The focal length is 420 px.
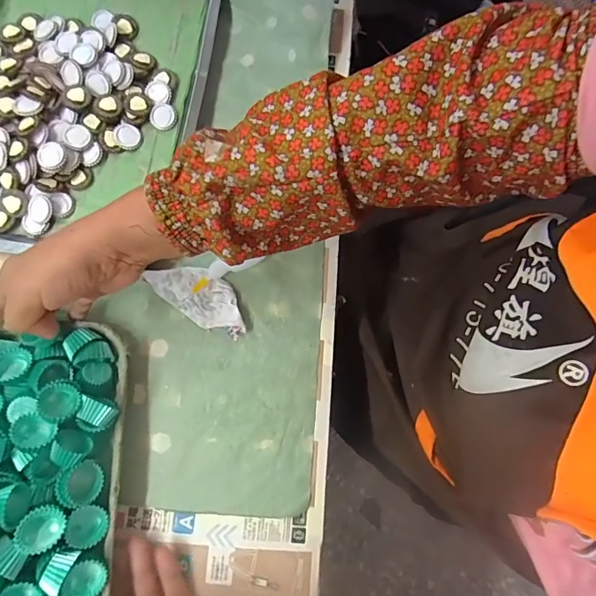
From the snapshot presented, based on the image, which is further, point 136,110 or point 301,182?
point 136,110

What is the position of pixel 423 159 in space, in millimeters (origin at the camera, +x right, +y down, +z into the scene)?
(75, -83, 246)

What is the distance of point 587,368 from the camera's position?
0.833 ft

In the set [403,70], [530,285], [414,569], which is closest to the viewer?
[403,70]

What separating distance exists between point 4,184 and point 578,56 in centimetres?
48.3

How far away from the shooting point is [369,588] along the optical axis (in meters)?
1.124

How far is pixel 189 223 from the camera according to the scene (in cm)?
27.7

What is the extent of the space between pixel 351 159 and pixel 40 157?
331 millimetres

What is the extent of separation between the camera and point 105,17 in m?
0.445

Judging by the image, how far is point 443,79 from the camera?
23.6 cm

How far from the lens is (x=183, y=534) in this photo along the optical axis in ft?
1.302

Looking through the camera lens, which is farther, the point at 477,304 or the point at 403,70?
the point at 477,304

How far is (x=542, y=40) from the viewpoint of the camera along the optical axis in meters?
0.207

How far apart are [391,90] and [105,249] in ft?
0.679

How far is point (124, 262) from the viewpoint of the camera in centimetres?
29.5

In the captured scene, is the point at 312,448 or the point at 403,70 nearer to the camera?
the point at 403,70

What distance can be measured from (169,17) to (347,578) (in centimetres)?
126.1

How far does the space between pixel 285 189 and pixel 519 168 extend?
0.443 feet

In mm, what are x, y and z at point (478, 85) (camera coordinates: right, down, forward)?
(99, -117, 225)

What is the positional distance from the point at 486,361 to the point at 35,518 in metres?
0.371

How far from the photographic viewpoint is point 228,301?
0.417 meters

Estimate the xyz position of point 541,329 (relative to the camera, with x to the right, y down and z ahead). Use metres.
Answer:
(0.165, 0.021, 0.290)

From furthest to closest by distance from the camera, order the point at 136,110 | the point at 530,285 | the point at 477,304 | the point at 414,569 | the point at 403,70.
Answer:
the point at 414,569 → the point at 136,110 → the point at 477,304 → the point at 530,285 → the point at 403,70
